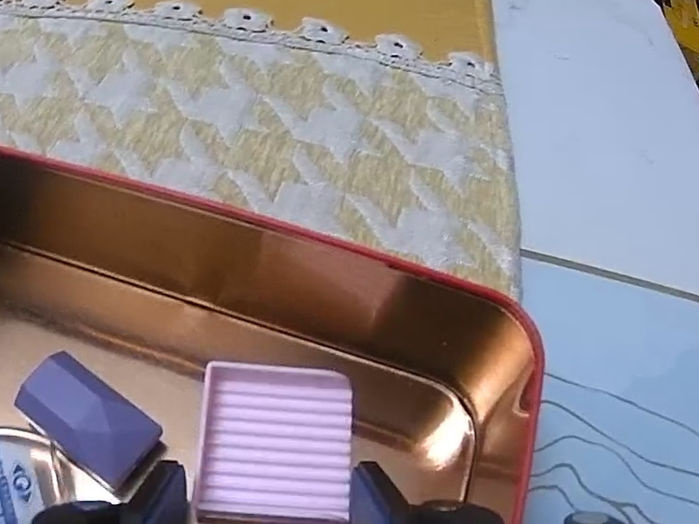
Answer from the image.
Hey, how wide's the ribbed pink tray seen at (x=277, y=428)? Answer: Around 0.040 m, I'd say.
